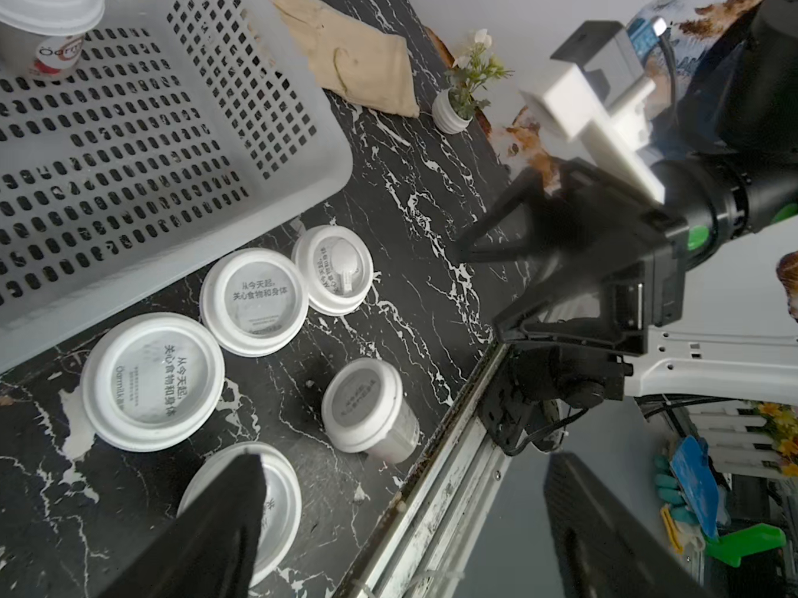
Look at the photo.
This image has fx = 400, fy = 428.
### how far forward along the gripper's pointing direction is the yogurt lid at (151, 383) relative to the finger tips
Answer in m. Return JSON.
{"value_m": 0.109}

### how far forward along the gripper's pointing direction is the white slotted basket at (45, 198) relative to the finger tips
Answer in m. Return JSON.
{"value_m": 0.197}

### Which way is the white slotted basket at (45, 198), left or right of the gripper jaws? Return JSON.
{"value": "left"}

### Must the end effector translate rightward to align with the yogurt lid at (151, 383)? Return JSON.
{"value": false}

